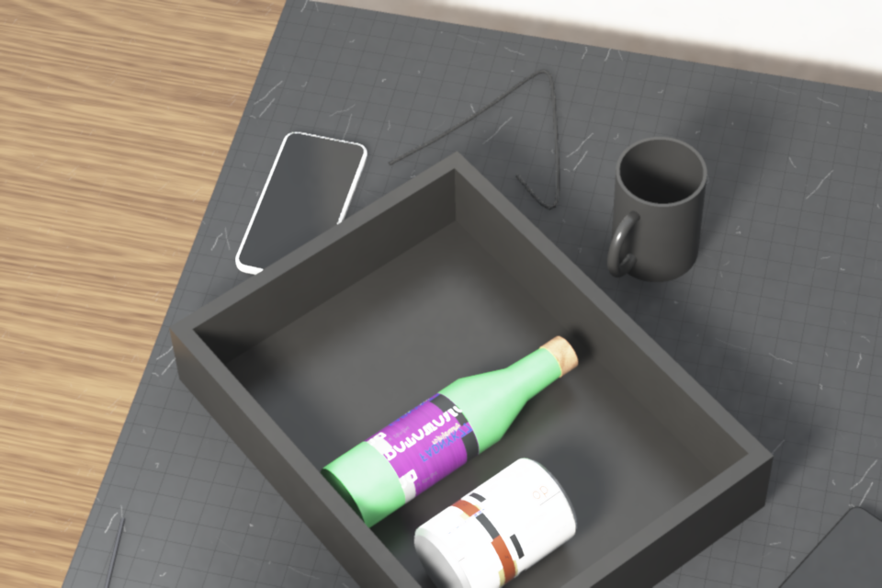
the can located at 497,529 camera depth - 1.76 meters
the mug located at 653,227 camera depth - 1.93 meters
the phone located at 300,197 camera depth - 2.05 meters
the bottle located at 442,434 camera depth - 1.83 meters
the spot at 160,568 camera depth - 1.83 meters
